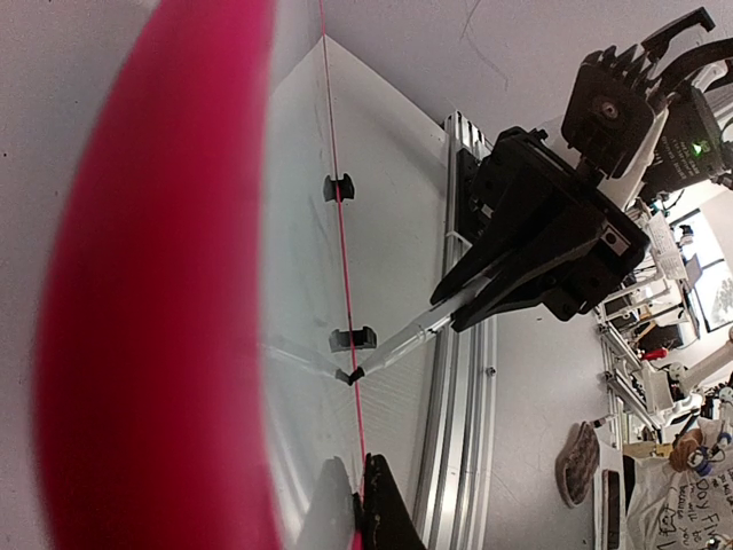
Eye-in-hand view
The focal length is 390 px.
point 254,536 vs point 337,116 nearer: point 254,536
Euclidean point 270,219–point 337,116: 21cm
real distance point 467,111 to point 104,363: 67cm
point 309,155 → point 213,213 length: 15cm
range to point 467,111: 66cm
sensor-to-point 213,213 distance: 28cm
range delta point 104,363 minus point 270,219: -13cm
